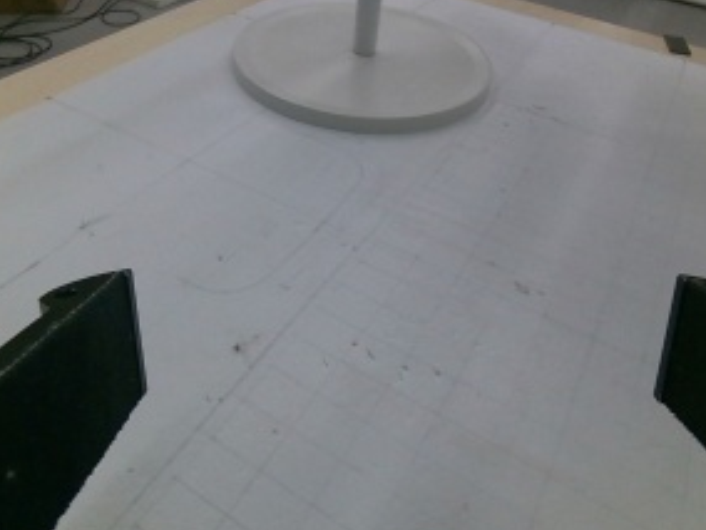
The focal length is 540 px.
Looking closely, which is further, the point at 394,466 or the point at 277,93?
the point at 277,93

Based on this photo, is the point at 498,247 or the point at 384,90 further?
the point at 384,90

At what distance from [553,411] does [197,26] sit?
1.486ft

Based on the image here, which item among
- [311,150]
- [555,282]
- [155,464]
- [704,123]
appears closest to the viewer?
[155,464]

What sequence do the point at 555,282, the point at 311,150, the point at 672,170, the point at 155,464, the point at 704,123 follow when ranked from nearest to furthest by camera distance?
the point at 155,464 < the point at 555,282 < the point at 311,150 < the point at 672,170 < the point at 704,123

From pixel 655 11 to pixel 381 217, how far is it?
9.925 ft

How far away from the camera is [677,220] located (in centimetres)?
34.1

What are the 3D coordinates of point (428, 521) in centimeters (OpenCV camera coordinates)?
(2.7, 9.1, 19.2)

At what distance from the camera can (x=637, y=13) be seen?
8.567 ft

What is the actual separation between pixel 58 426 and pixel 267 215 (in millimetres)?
242

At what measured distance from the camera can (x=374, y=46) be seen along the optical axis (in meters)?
0.435

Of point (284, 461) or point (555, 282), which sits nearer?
point (284, 461)

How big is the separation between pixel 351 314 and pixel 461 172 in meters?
0.149

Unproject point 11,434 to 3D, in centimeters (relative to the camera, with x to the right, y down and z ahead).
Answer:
(-4.0, 2.0, 6.2)

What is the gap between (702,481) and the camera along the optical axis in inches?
8.39

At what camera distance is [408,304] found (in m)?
0.267

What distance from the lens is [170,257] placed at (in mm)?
275

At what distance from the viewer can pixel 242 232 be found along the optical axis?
29.4cm

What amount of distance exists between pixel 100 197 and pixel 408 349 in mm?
196

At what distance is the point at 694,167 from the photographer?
390mm

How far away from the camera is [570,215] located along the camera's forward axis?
0.333m

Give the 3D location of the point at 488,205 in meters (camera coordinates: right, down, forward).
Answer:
(0.084, -0.037, 0.334)

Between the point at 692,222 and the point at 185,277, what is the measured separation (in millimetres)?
308
